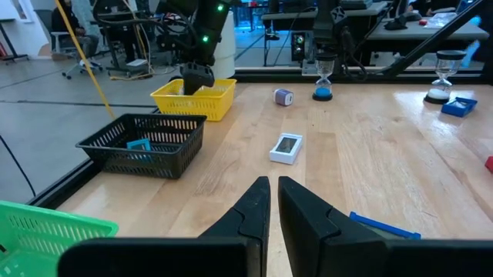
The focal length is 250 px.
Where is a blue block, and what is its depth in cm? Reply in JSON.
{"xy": [459, 107], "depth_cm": 45.0}
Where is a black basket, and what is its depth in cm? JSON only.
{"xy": [173, 131], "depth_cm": 41.3}
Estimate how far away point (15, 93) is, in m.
3.621
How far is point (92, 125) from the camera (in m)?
2.578
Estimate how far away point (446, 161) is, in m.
0.343
